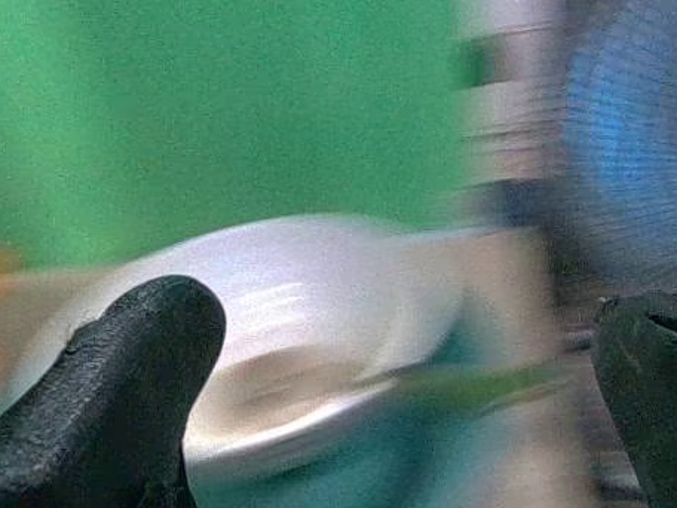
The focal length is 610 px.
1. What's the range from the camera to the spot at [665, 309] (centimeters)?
8
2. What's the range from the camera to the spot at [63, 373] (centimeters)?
7
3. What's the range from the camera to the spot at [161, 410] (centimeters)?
8
